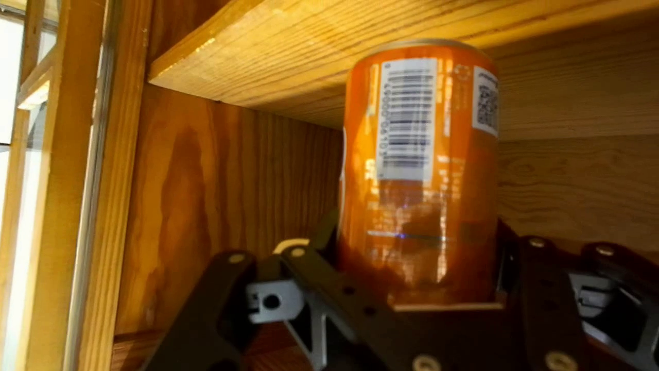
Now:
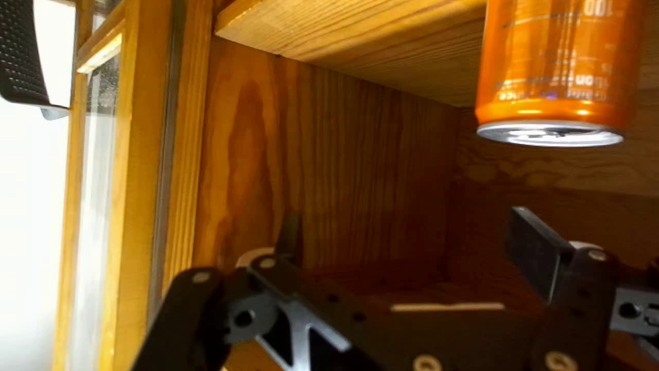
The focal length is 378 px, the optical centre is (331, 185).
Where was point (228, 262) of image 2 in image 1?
[158, 317]
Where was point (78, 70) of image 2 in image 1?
[19, 106]
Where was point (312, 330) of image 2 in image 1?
on the gripper
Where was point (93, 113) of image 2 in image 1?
[35, 148]
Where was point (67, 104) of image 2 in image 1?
[8, 140]
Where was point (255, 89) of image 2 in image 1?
[192, 135]
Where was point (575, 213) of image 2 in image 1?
hidden
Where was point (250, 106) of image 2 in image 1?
[187, 152]
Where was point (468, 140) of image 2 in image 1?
hidden
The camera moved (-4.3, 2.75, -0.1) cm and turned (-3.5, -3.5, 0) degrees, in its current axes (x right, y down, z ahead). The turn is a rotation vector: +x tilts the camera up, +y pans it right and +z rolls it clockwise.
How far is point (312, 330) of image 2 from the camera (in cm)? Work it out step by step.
Same point in image 1: it moves with the camera, so can't triangulate
Depth by eye ≈ 9.2 cm
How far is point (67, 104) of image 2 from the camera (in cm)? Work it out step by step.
Same point in image 1: (8, 140)
Lens distortion: small
Without the rotation = (8, 140) rotated by (3.5, 3.5, 0) degrees = (43, 119)
Disparity in x = 43 - 67 = -24 px
Pixels from centre = 43 - 331 = -288 px
Depth = (focal length × move right - pixels from centre × move ahead) / disparity = (378 × (-4.3) - (-288) × (-0.1)) / (-24) = (-1625.4 - 28.8) / (-24) = -1654.2 / (-24) = 68.9 cm
